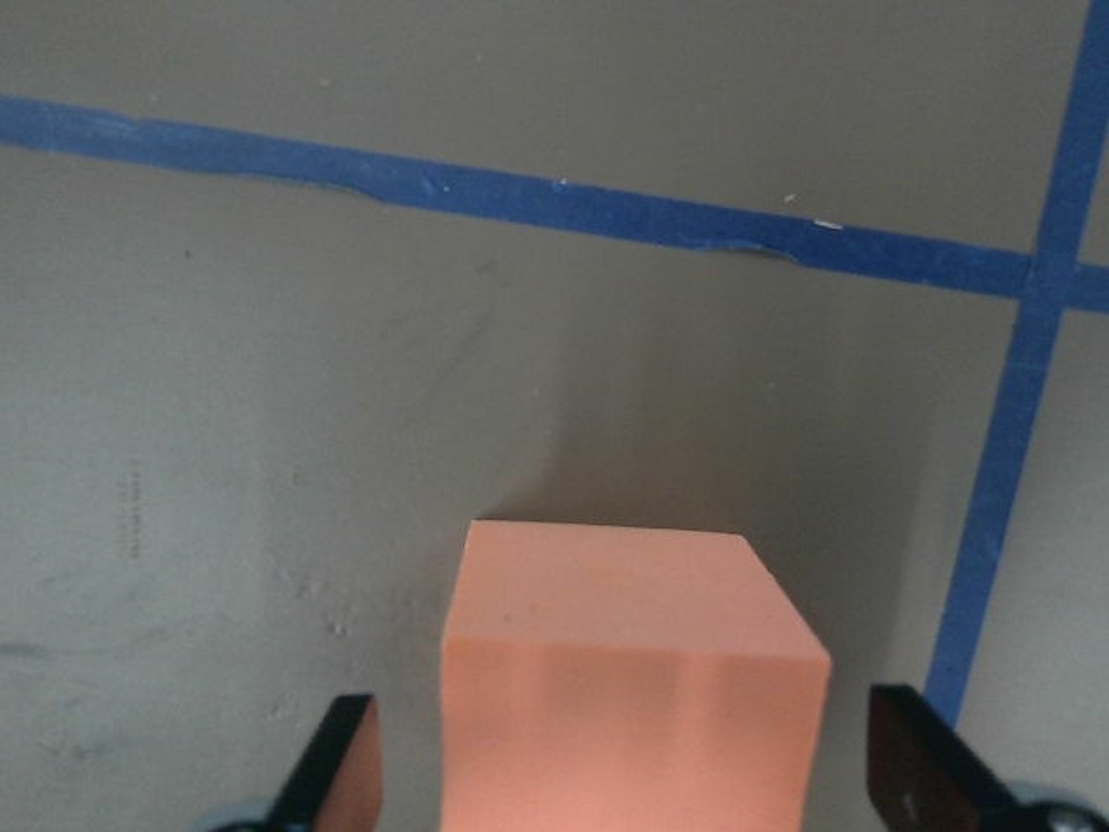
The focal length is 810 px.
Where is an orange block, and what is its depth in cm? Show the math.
Position in the image: (636, 676)
Opposite edges: (442, 676), (827, 676)
Size in the image = 827 - 442 = 385 px
Physical size: about 6.1 cm
Distance = focal length * physical size / size in the image = 810 * 6.1 / 385 = 12.8 cm
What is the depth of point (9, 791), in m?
0.197
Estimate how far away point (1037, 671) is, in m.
0.192
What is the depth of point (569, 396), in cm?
17.9
